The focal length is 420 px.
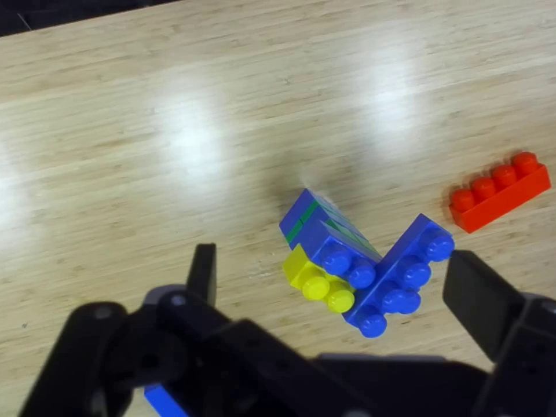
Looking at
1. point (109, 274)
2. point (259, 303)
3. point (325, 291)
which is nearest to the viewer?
point (325, 291)

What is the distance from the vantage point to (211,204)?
1.778 ft

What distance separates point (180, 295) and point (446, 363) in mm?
68

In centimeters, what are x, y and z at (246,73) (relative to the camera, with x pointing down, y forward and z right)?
(-15.6, 49.0, -3.7)

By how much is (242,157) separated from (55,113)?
0.712 ft

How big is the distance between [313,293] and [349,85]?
0.268 meters

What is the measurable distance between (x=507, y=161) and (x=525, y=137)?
0.128ft

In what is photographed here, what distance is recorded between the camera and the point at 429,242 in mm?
390

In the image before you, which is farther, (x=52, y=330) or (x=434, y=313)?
(x=434, y=313)

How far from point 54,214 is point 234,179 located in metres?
0.222

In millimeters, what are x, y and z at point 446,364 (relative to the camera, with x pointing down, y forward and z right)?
(34, 96, 37)

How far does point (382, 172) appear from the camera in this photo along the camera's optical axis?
582mm

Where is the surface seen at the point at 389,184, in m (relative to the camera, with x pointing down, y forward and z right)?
(-0.033, 0.592, 0.152)

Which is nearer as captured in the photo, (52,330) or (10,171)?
(10,171)

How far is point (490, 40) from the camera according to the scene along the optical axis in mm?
546

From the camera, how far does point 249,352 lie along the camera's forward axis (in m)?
0.088

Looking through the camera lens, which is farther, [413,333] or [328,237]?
[413,333]

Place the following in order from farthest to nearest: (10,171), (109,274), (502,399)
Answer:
(109,274), (10,171), (502,399)

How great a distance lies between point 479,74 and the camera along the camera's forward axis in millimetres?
560

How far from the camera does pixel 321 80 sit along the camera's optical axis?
51.4 cm

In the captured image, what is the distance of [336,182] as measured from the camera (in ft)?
1.875

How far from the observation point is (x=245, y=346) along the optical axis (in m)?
0.089

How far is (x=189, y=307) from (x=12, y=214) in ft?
1.571
